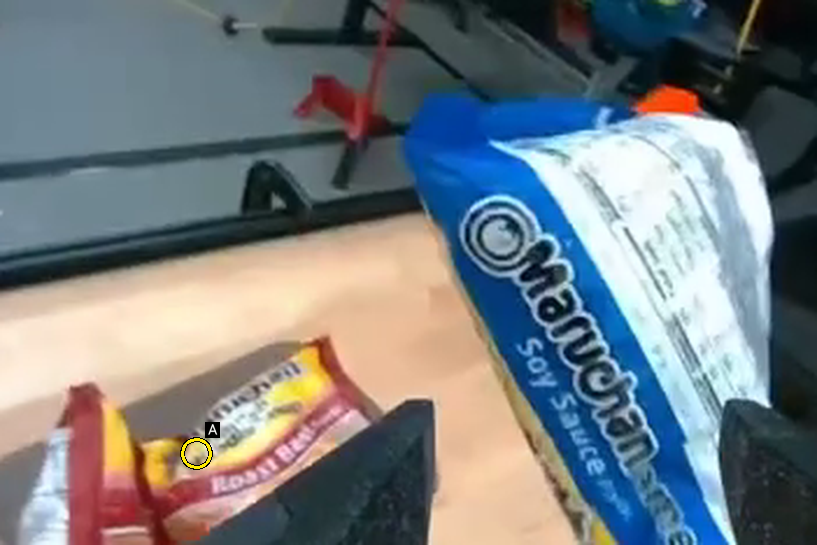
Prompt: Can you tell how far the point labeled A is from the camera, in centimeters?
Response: 38.8 centimeters

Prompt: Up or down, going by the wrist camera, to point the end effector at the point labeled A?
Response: down

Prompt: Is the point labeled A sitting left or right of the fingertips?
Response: left

